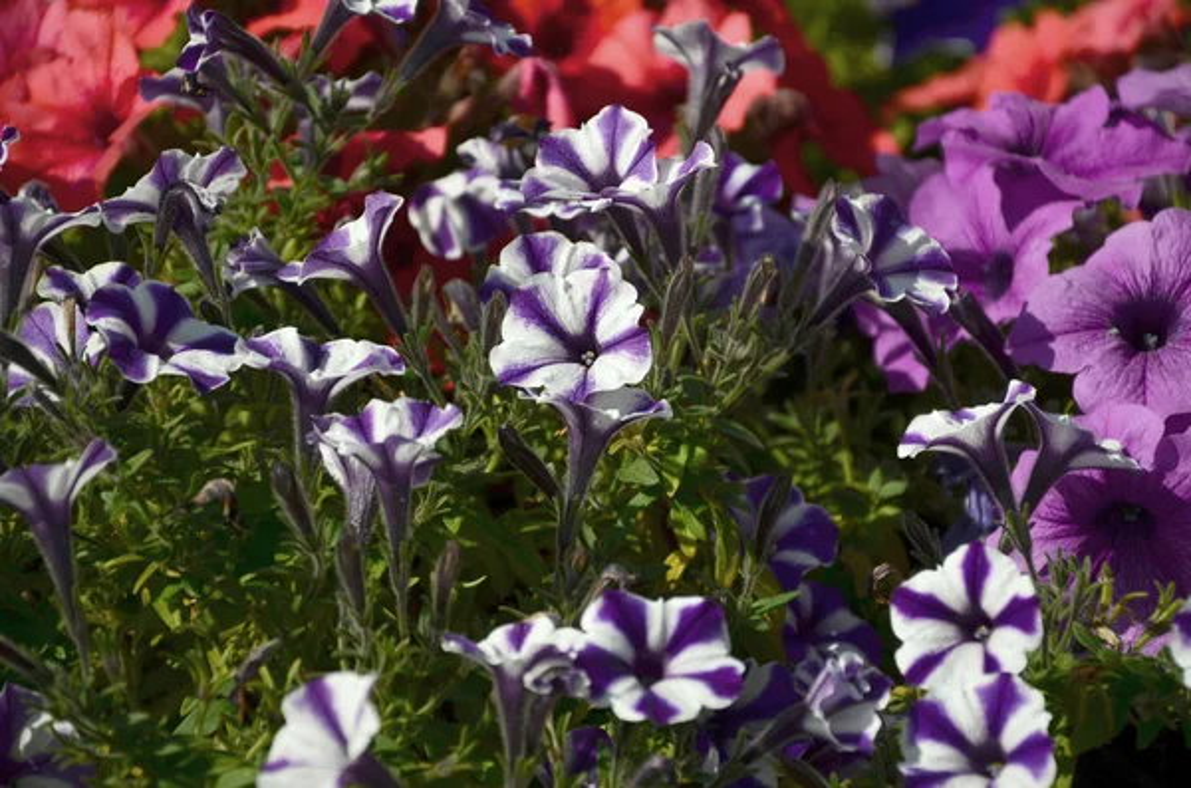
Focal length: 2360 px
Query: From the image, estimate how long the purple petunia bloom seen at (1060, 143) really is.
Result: 9.9 centimeters
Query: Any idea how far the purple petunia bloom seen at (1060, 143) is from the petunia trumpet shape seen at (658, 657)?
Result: 32.9 centimeters
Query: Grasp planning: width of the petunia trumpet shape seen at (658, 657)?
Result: 4.3 centimeters
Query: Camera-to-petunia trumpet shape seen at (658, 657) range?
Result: 62.8 centimeters
